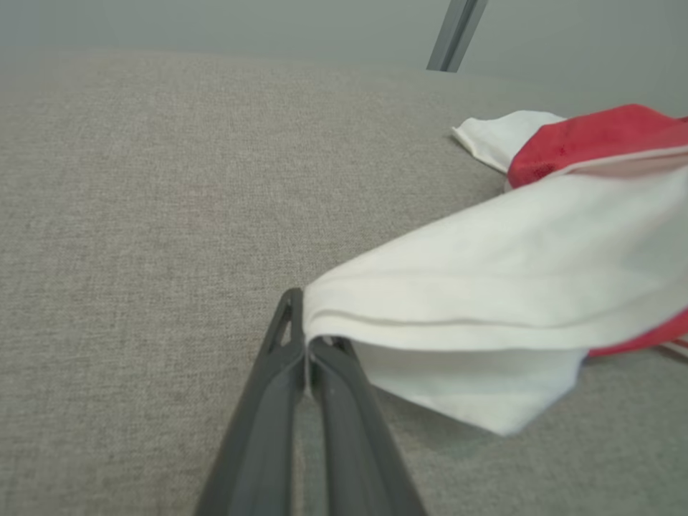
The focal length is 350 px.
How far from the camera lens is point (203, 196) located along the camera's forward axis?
16.5cm

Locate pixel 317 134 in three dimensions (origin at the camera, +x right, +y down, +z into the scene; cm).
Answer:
(-1.6, -7.6, 21.9)

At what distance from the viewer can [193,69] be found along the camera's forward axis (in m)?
0.26

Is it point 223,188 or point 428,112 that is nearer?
point 223,188

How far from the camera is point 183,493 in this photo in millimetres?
92

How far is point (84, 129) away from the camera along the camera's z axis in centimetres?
18.5

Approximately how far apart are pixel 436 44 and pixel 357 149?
538 mm

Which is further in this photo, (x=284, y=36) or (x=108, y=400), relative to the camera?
(x=284, y=36)

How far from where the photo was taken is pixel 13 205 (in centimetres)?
14.2

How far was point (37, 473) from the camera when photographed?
3.41 inches

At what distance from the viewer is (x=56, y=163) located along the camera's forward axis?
163mm

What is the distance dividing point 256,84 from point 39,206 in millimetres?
169

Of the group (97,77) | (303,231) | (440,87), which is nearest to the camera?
(303,231)

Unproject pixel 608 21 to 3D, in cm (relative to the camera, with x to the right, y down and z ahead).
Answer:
(47.7, -42.8, 66.0)

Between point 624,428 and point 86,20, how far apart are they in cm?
71.6

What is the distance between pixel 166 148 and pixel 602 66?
0.87 m

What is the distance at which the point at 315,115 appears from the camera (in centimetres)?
23.6
